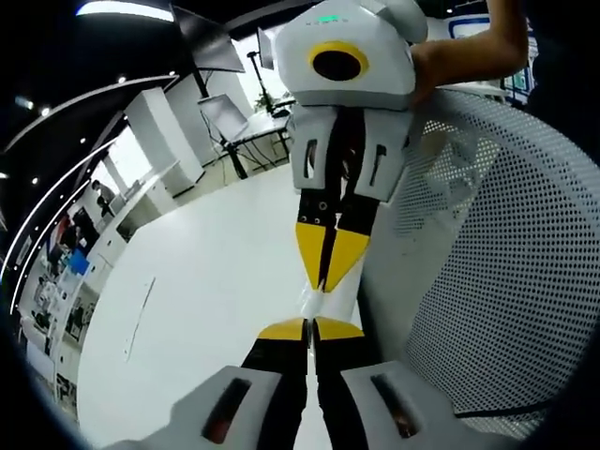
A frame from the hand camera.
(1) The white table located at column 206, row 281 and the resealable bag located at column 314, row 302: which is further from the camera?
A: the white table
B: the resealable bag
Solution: A
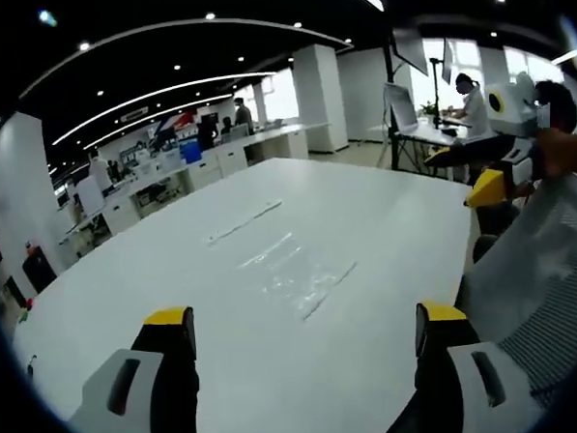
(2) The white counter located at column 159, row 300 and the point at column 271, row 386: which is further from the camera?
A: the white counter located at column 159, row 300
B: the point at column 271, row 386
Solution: A
